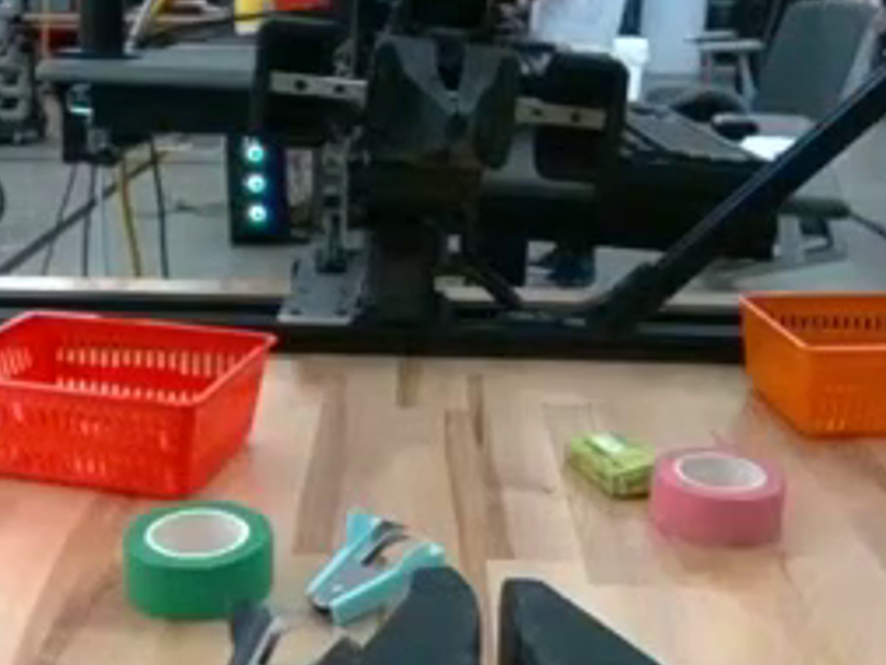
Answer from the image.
4.1 cm wide hole, the red roll pass or not
Return JSON.
Answer: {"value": false}
How much distance separates the camera from the red roll, in cm? Round it. Return JSON.
Answer: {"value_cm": 51}
How far away from the viewer does the teal staple remover sit, in cm? Round it. Return JSON.
Answer: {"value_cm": 45}
